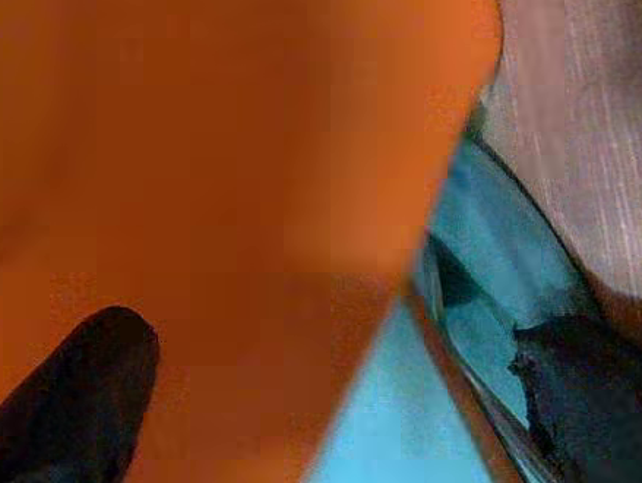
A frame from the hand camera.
In this picture, how far from the camera is the spot at pixel [613, 284]? No need to be exact. Tell me briefly. Looks like 10 centimetres.
Would you say the spot at pixel [76, 460] is behind the spot at pixel [623, 272], depth-wise, from the camera's view? Nope
From the camera's point of view, is the spot at pixel [315, 305] or the spot at pixel [107, 340] farther away? Tell me briefly. That's the spot at pixel [315, 305].
Tell me if the spot at pixel [625, 444] is beyond 3.8 centimetres from the camera. Yep
Please report the distance between the lens and the spot at pixel [604, 148]. No need to be exact. Tell me briefly. Approximately 10 centimetres.
